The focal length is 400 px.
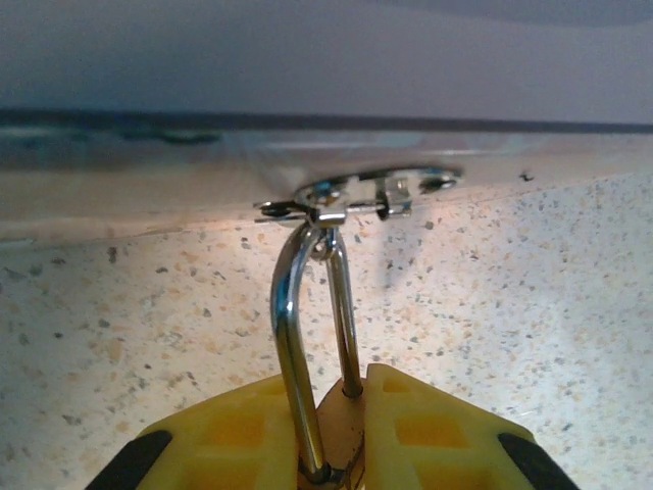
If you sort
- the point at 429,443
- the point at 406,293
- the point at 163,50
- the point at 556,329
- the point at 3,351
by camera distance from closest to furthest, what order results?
1. the point at 163,50
2. the point at 429,443
3. the point at 3,351
4. the point at 406,293
5. the point at 556,329

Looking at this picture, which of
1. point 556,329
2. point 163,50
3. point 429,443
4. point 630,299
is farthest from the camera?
point 630,299

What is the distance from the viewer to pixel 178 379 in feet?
0.35

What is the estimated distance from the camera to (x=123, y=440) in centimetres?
10.2

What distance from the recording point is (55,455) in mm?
95

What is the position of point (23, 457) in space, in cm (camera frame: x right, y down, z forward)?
(-7.1, 5.0, 9.3)

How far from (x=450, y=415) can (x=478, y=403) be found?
0.10 m

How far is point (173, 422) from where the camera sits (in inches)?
2.58

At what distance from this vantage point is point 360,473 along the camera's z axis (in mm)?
70

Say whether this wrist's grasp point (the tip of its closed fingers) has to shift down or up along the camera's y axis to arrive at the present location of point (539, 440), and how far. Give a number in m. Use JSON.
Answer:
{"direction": "down", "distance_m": 0.047}

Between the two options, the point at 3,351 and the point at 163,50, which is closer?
the point at 163,50

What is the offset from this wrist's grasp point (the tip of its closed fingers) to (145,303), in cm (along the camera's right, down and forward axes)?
(-5.0, -1.8, 1.3)

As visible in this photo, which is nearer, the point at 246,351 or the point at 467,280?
the point at 246,351

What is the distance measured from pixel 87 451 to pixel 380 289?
9.4 cm

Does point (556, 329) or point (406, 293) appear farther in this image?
point (556, 329)

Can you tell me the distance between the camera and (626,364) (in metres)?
0.19

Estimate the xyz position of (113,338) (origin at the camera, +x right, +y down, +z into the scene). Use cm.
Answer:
(-5.5, 2.4, 10.3)

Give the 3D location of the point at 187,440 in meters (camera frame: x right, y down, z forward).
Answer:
(-0.021, 0.030, 0.060)

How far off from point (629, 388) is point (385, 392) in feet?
0.59

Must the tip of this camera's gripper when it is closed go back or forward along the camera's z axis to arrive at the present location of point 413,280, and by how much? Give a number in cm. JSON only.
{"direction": "forward", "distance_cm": 5.0}

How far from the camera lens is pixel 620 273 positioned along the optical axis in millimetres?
194

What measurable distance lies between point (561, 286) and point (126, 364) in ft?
0.57

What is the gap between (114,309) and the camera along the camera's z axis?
0.338ft

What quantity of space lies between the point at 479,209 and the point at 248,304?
0.10 m

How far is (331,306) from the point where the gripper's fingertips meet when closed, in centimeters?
3.8

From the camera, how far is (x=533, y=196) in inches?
6.76
